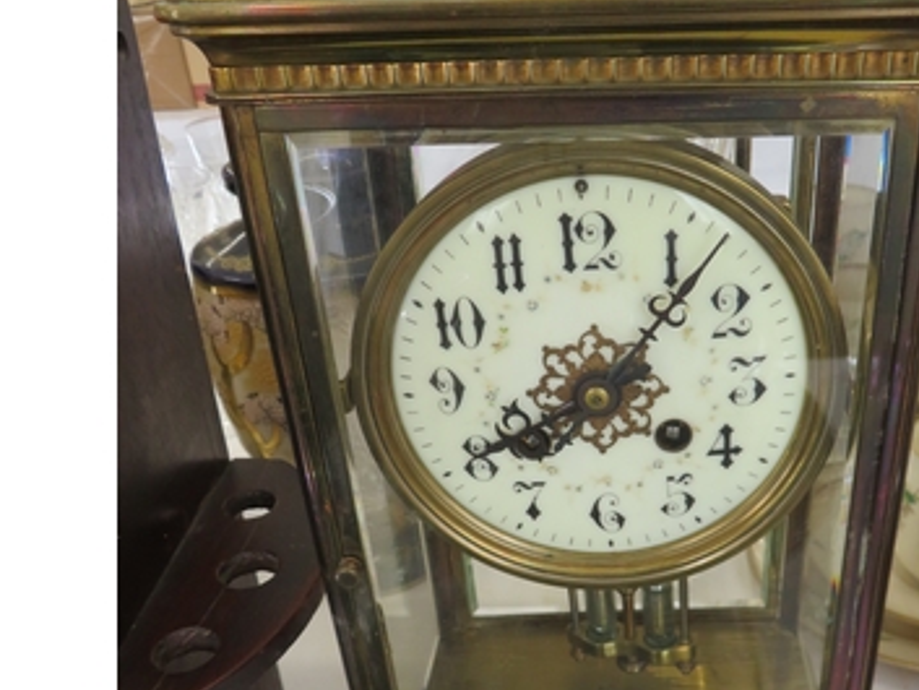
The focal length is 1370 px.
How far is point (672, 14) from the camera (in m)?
0.322
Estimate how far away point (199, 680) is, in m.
0.389
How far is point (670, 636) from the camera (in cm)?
47.1
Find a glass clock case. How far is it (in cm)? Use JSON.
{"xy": [602, 415], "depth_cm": 38.4}
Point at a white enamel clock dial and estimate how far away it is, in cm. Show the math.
Pixel: (600, 363)
Edges: (355, 347), (834, 373)
Apparent size = sqrt((834 - 355)^2 + (373 - 347)^2) = 480 px
True size: about 13.1 cm
Distance = focal length * true size / apparent size = 1370 * 13.1 / 480 = 37.4 cm
